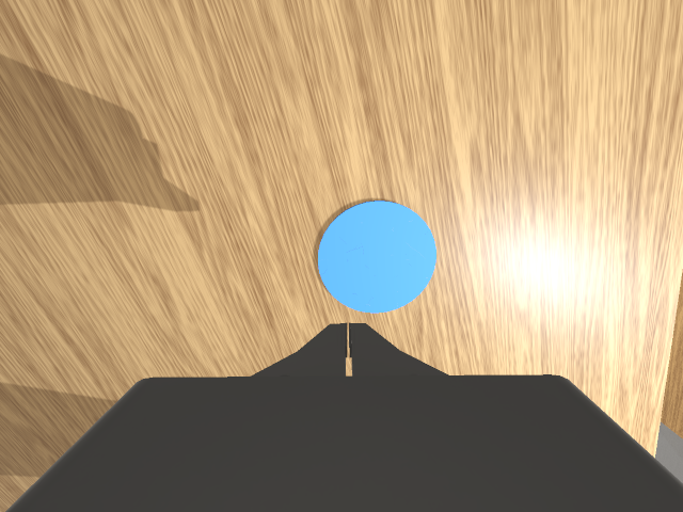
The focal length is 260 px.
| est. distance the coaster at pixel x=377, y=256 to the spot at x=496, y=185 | 10.9 cm |
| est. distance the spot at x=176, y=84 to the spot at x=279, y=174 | 9.0 cm |
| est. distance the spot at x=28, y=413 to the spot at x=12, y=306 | 13.3 cm |
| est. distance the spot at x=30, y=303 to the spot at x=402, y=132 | 35.8 cm |
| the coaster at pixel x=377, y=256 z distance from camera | 21.8 cm |
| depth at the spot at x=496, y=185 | 20.3 cm |
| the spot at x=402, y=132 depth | 19.1 cm |
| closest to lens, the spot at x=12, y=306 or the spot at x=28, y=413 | the spot at x=12, y=306 |
